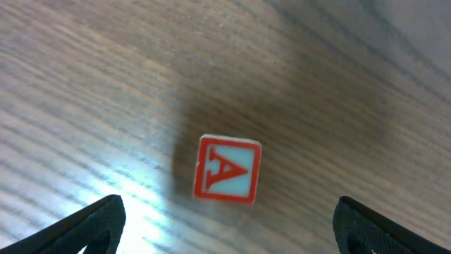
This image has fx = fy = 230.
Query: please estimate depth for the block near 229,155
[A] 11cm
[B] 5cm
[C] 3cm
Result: A
